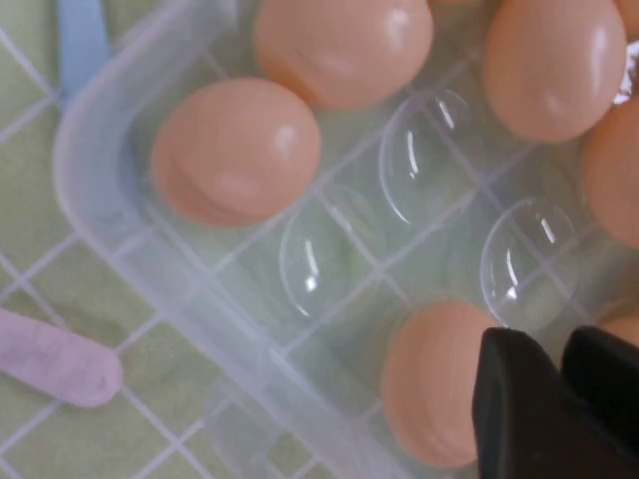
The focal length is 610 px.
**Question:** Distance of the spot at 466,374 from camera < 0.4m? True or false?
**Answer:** true

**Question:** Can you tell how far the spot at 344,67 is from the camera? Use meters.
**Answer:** 0.177m

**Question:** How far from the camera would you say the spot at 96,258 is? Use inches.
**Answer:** 8.3in

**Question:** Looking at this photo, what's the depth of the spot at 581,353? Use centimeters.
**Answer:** 10.3cm

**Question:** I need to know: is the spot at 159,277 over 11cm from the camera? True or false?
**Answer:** true

